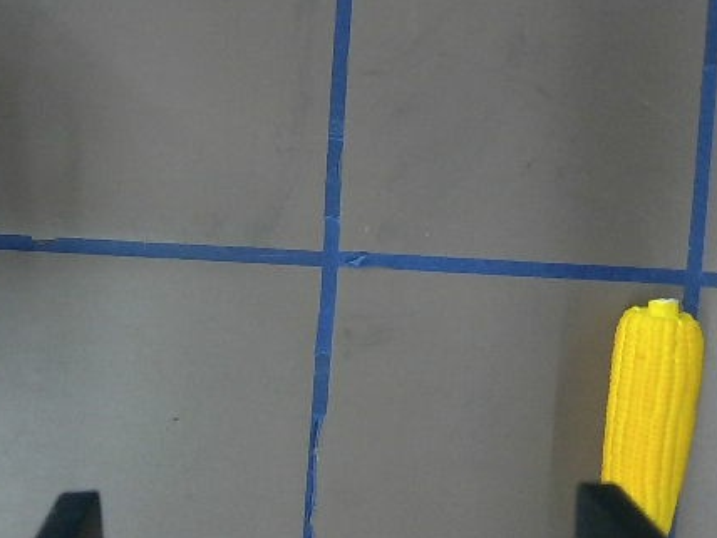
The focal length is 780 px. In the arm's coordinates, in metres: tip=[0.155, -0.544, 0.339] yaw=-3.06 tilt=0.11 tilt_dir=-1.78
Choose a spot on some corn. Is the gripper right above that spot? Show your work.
Corn: pixel (652, 408)
Going straight down, the gripper lands at: (284, 316)
Offset right in the image ≈ 0.219 m
Offset up in the image ≈ -0.057 m
Image right, in the arm's axes = (cos(yaw), sin(yaw)) = (cos(-3.06), sin(-3.06)) = (-0.997, -0.082)
Image up, in the arm's axes = (-sin(yaw), cos(yaw)) = (0.082, -0.997)
Move = offset right × image right + offset up × image up = 0.219 × (-0.997, -0.082) + (-0.057) × (0.082, -0.997) = (-0.223, 0.039) m
Target = tip + move = (0.155, -0.544) + (-0.223, 0.039) = (-0.068, -0.505) m
Length of the move = √((-0.223)² + 0.039²) = 0.226 m
Lined up (within 0.02 m)? 0.226 ≥ 0.02, so no
